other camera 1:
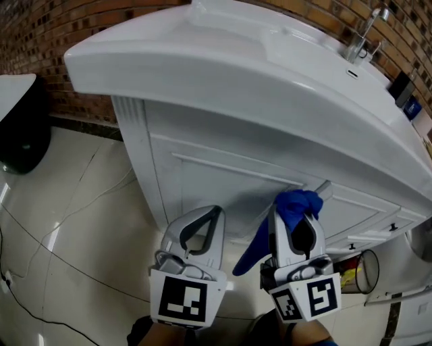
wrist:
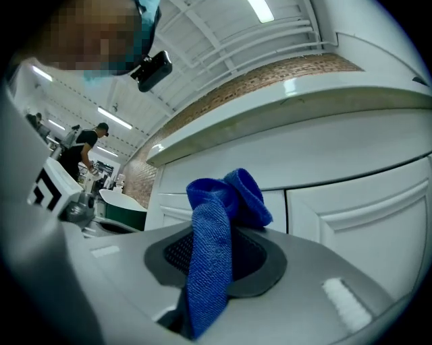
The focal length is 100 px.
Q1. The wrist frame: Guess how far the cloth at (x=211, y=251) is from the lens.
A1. Approx. 6.7cm

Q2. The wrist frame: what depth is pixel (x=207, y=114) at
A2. Approx. 17.8cm

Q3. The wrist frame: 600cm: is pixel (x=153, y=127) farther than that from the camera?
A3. No

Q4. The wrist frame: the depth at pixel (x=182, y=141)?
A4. Approx. 19.8cm

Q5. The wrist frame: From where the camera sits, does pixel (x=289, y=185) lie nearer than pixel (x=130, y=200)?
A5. Yes

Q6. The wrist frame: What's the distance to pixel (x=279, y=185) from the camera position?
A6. Approx. 11.1cm

